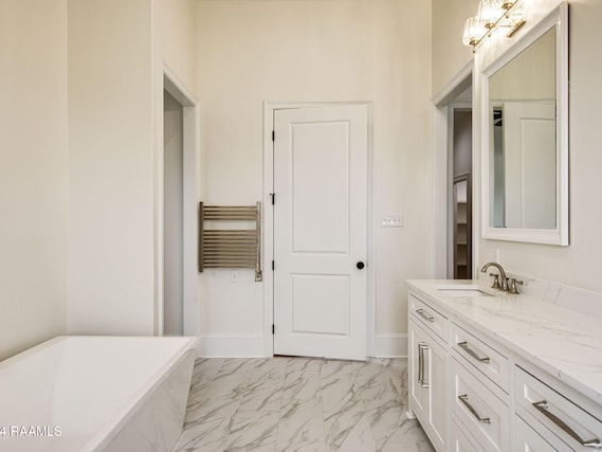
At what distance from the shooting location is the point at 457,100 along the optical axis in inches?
110

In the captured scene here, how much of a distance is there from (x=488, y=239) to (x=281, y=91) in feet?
7.21

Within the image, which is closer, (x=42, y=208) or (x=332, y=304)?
(x=42, y=208)

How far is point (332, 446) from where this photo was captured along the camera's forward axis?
1.80m

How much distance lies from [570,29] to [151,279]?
98.5 inches

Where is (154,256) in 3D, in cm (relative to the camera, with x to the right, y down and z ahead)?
(-93, 20, 203)

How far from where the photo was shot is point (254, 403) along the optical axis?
7.28 feet

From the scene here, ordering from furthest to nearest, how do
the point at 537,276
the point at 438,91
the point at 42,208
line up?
the point at 438,91
the point at 42,208
the point at 537,276

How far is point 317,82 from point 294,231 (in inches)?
56.6

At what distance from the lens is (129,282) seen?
6.58 ft

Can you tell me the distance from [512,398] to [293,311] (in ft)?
7.02

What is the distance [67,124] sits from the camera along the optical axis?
6.57ft

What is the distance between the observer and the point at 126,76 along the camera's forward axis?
2002 millimetres

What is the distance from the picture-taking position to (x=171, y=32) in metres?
2.36

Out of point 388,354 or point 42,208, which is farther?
point 388,354

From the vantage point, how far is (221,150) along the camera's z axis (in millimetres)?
3042

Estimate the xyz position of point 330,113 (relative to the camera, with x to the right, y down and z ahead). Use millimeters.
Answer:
(279, -1050, 2945)

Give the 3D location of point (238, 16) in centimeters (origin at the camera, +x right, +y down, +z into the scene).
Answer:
(-59, -199, 300)

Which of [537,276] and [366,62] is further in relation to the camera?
[366,62]

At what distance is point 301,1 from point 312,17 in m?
0.18

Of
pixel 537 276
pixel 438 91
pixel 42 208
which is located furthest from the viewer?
pixel 438 91

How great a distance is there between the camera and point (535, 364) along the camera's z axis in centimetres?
86

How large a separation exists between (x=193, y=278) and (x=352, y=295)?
147 centimetres
